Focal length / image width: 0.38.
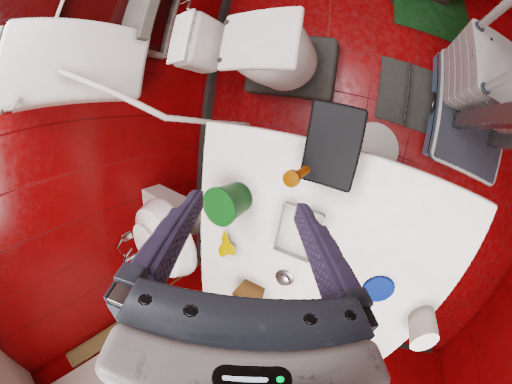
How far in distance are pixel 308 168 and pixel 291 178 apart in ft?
0.310

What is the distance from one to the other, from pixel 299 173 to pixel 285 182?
0.112ft

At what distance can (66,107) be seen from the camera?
62.0cm

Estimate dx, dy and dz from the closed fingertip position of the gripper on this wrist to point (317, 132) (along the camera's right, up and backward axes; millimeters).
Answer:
(132, 135, -209)

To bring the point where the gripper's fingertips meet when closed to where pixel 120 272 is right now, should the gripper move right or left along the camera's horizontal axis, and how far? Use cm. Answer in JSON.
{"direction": "left", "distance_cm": 5.0}

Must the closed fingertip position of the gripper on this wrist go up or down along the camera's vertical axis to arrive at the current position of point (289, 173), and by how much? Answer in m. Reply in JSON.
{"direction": "up", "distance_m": 0.041}

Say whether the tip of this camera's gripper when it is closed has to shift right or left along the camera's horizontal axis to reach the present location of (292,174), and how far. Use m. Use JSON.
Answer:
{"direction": "right", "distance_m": 0.063}

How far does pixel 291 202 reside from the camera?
0.530 metres

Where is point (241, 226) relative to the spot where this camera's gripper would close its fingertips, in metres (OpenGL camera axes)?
(-0.043, -0.104, -0.478)

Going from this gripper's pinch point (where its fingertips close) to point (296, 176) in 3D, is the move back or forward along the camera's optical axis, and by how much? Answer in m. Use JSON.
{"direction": "forward", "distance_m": 0.132}

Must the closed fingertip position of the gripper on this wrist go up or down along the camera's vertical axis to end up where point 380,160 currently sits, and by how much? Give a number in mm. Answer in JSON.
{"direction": "up", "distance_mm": 86}

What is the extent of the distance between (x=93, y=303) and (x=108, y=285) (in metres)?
0.223

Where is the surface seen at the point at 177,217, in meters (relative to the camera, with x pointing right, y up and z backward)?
(-0.049, -0.016, -0.114)

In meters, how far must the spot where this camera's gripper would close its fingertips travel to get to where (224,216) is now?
0.368

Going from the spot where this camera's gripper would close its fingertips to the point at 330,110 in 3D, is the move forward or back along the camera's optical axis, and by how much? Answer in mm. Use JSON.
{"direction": "forward", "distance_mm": 183}

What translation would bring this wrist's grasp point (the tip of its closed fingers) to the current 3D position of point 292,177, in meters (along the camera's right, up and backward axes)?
(0.063, 0.034, -0.134)

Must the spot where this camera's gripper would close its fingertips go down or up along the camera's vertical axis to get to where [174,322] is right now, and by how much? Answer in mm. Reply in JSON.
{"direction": "down", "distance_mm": 25}

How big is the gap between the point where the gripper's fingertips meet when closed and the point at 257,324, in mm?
123

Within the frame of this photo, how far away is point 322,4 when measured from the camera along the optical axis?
913mm

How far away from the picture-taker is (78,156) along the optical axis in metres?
0.783
